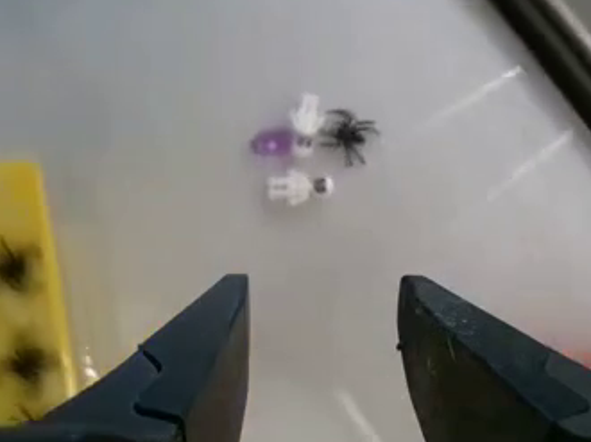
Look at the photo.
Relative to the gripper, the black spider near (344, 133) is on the right.
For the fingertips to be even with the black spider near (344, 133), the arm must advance 8.6 inches.
